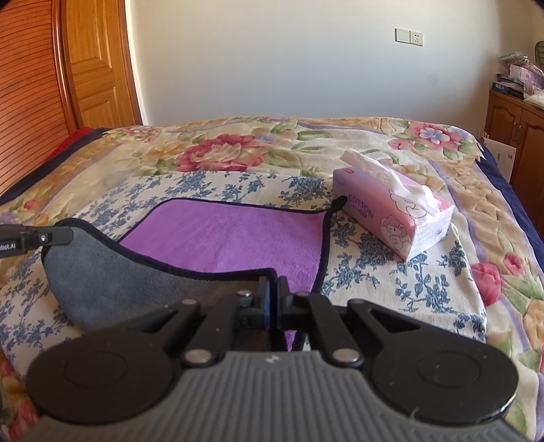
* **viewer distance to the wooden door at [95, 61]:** 1085mm
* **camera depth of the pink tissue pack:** 251mm
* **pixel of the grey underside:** [102, 275]
